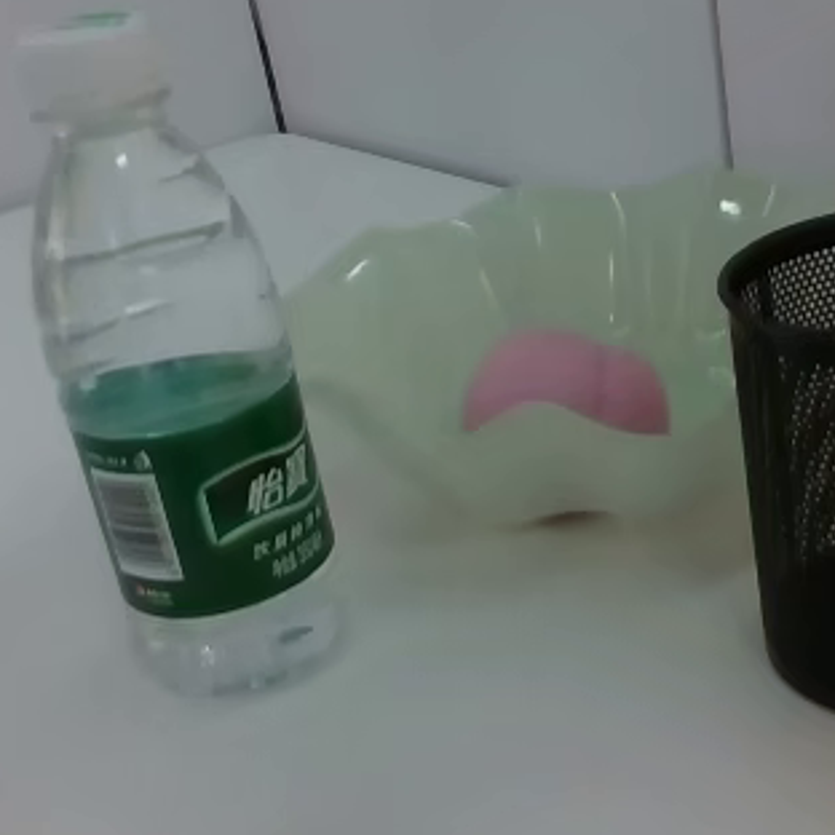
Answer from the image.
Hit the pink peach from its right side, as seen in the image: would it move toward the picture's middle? Yes
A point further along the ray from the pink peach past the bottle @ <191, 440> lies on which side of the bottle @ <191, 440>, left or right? Left
